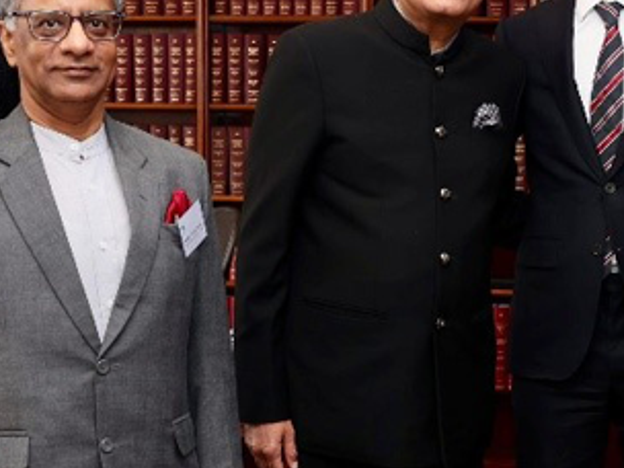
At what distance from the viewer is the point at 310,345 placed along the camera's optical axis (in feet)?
7.60

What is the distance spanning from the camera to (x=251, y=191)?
2.34 meters

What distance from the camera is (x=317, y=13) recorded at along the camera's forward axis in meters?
5.01

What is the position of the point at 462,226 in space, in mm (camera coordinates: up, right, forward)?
(13, 272, 2291)

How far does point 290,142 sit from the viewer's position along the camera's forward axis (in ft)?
7.47

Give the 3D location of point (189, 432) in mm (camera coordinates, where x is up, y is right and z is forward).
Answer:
(-301, -178, 2034)

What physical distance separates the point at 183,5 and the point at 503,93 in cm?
302

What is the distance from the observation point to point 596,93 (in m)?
2.41

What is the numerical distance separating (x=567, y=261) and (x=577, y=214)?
0.30 ft

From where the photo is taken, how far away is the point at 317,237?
2310mm

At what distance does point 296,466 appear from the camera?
234 centimetres

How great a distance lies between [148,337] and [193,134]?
3.42m

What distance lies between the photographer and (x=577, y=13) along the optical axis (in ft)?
8.10

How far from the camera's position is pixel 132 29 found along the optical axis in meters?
5.30

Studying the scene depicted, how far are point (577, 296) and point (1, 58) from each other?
108 centimetres

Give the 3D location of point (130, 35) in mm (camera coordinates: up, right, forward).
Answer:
(784, -694, 5255)
